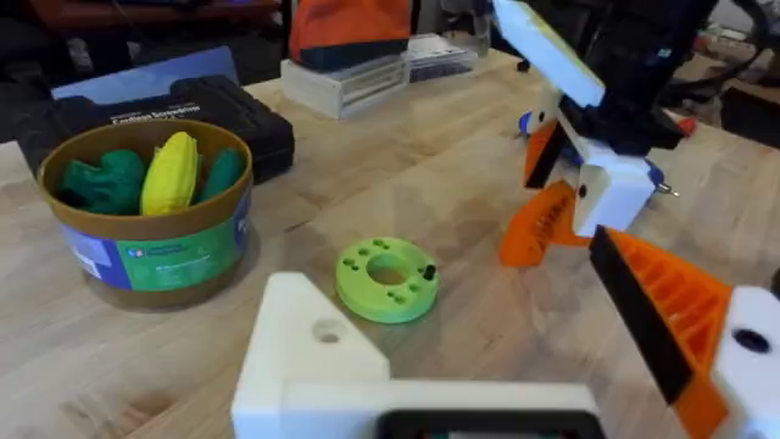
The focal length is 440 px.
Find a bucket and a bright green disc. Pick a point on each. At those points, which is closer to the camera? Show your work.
Bucket: at (161, 260), depth ≈ 30.1 cm
Bright green disc: at (385, 270), depth ≈ 39.7 cm
Comparison: 30.1 < 39.7
Answer: bucket
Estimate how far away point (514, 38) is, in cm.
27.5
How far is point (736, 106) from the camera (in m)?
1.436
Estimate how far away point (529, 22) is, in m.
0.268
